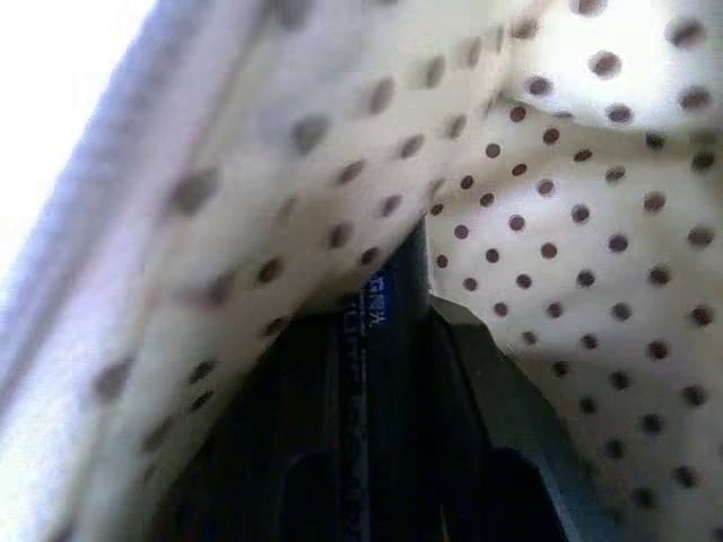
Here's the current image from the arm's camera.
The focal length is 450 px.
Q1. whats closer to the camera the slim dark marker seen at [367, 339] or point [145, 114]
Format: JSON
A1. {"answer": "point [145, 114]"}

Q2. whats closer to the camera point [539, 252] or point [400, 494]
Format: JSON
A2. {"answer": "point [400, 494]"}

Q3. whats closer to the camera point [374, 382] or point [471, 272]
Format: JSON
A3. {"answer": "point [374, 382]"}

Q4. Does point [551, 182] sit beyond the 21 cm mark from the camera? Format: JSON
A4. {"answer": false}

